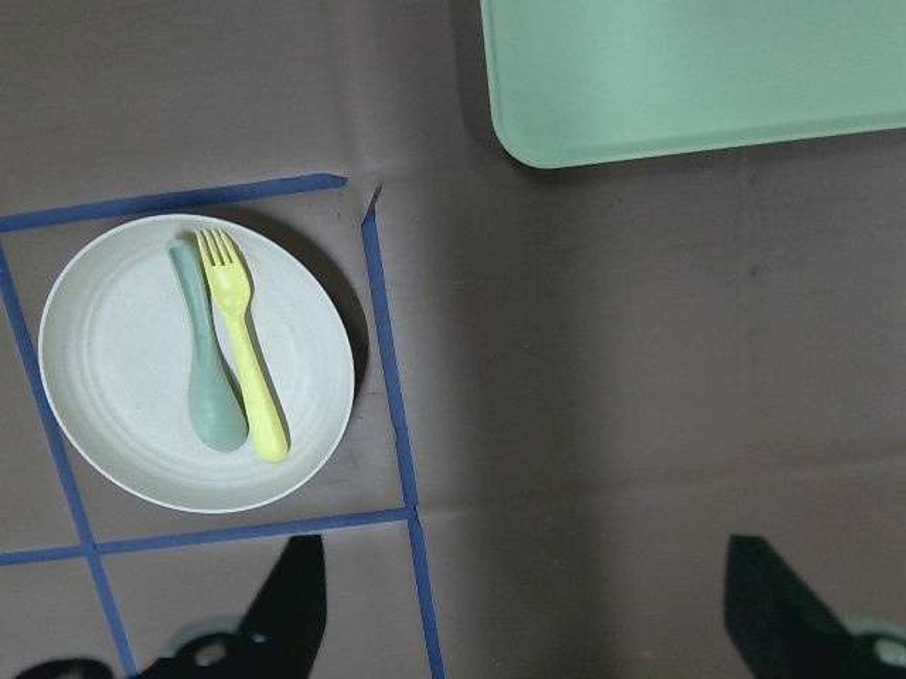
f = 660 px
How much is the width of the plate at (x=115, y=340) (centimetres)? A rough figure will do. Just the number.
20
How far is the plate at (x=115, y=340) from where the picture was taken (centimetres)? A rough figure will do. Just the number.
43
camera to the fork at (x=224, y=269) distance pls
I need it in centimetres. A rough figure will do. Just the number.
40
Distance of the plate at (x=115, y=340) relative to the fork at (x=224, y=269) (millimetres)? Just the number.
99
